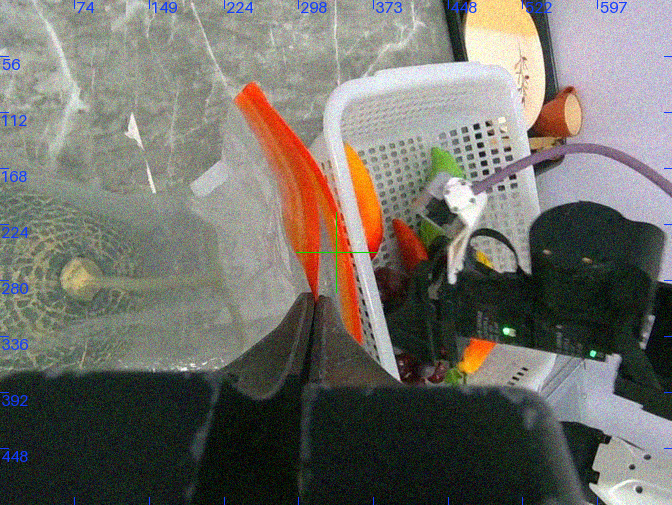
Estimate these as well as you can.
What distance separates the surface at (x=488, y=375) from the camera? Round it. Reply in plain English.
The surface at (x=488, y=375) lies at roughly 18in from the camera.

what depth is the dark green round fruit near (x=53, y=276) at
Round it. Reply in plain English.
The estimated depth of the dark green round fruit near (x=53, y=276) from the camera is 11in.

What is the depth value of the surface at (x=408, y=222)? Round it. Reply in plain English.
From where the picture was taken, the surface at (x=408, y=222) is about 19in away.

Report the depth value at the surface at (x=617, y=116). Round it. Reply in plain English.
The surface at (x=617, y=116) sits 24in from the camera.

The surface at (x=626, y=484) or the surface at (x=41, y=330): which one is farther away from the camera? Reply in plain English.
Between the surface at (x=626, y=484) and the surface at (x=41, y=330), the object deeper in the scene is the surface at (x=626, y=484).

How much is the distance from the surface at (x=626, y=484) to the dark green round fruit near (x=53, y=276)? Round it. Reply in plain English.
Measured in 3D, the distance from the surface at (x=626, y=484) to the dark green round fruit near (x=53, y=276) is 23in.

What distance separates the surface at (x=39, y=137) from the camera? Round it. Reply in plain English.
The surface at (x=39, y=137) has a depth from the camera of 11in.

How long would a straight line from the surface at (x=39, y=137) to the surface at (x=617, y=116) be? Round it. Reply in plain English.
The segment joining the surface at (x=39, y=137) and the surface at (x=617, y=116) has a length of 29in.

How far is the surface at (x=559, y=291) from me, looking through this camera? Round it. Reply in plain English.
The surface at (x=559, y=291) lies at roughly 10in from the camera.

